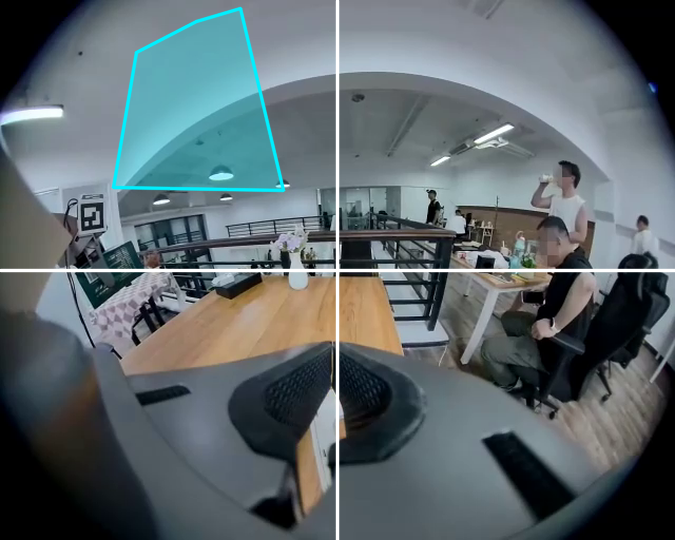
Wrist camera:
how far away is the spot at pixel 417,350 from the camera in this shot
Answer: 1.24 meters.
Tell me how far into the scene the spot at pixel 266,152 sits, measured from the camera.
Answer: 4.51 meters.
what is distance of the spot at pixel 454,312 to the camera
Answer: 1.65 meters.
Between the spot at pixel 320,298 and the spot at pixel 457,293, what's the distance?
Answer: 2.33 meters.
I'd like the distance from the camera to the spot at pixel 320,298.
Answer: 0.75 meters.
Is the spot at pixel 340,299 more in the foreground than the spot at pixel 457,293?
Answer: Yes.
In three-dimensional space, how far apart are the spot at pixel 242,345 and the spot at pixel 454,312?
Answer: 2.18 meters.
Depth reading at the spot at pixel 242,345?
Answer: 0.46 meters.
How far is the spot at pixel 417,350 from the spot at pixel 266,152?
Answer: 6.41 meters.
